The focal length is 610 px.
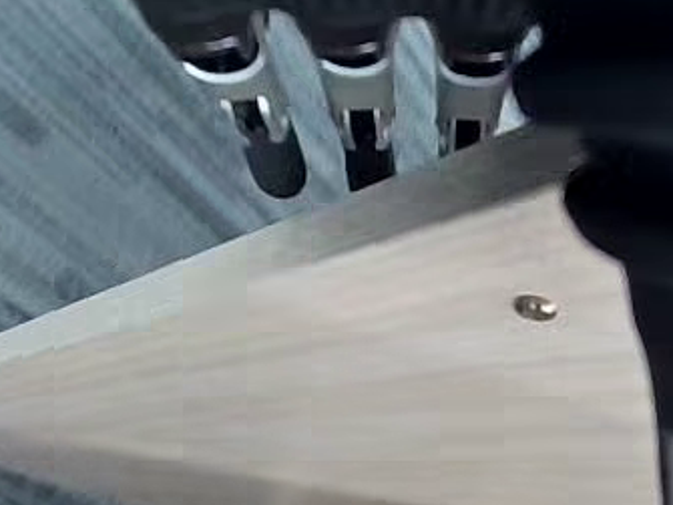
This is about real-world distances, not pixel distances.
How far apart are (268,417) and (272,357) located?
5.6 cm

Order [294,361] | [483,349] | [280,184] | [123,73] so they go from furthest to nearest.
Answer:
[123,73]
[280,184]
[294,361]
[483,349]

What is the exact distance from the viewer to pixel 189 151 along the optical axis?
2.565ft

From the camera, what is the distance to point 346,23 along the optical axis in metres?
0.076

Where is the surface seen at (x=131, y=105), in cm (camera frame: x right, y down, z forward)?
(-21.7, -15.7, 74.6)

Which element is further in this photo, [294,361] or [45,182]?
[45,182]

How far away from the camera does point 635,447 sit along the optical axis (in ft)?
0.552

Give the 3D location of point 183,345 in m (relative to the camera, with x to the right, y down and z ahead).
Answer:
(-0.049, 0.031, 0.210)

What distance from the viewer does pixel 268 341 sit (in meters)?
0.187

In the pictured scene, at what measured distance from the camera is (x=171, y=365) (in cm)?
22.7

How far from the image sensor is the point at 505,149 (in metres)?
0.096

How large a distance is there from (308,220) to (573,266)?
7.8 centimetres

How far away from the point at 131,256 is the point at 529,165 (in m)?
0.661

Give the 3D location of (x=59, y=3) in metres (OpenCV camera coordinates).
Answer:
(-0.275, -0.251, 0.723)

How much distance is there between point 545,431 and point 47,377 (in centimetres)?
21.8

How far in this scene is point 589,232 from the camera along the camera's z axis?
6.6 centimetres

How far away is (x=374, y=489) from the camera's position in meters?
0.285

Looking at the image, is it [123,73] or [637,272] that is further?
[123,73]

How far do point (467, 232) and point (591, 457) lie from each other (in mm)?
118

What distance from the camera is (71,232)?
672 mm

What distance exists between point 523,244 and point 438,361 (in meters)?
0.070

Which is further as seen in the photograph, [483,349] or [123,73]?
[123,73]

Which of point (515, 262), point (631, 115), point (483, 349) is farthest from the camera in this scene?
point (483, 349)
